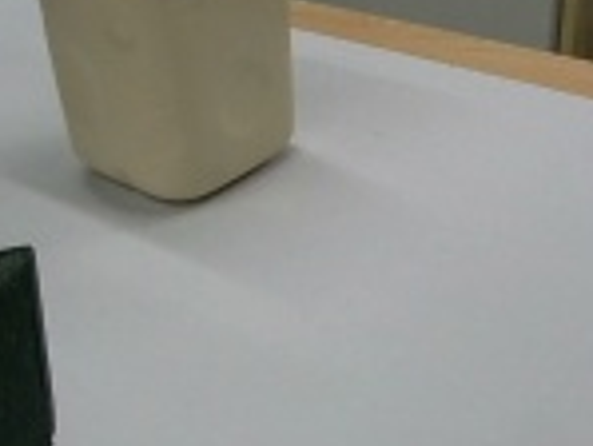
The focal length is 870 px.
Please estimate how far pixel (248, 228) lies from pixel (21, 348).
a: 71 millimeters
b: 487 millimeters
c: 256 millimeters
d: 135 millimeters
c
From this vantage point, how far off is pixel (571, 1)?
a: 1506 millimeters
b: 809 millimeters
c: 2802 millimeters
a
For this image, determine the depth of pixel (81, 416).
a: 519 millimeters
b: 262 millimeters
b
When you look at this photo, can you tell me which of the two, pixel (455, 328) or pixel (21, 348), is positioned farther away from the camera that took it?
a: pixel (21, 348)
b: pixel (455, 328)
b
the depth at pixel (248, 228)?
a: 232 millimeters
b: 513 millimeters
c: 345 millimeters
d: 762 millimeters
c
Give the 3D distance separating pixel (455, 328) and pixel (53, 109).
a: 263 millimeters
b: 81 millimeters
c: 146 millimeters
a
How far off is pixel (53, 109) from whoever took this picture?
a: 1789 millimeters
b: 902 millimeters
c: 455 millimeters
c
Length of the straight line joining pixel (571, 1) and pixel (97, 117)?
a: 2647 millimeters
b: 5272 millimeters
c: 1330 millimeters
c
